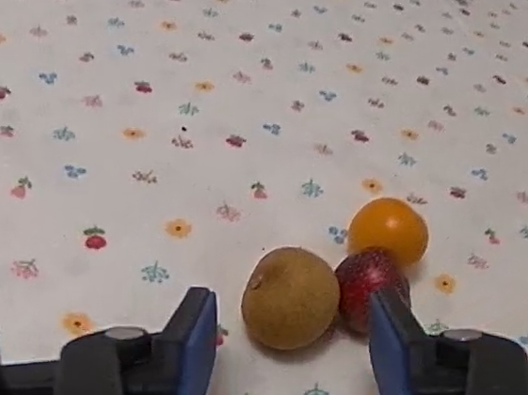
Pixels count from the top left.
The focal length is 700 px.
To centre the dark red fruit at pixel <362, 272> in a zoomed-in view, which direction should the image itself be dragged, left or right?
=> left
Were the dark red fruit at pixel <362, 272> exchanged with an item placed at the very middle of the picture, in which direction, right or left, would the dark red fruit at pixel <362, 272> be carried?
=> left
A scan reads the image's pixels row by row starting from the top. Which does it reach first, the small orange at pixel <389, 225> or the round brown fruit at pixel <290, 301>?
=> the small orange
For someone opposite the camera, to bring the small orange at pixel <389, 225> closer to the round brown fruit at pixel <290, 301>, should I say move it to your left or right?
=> right
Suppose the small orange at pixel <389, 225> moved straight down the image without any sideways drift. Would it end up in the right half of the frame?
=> yes
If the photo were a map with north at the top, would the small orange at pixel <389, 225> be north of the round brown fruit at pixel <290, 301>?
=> yes
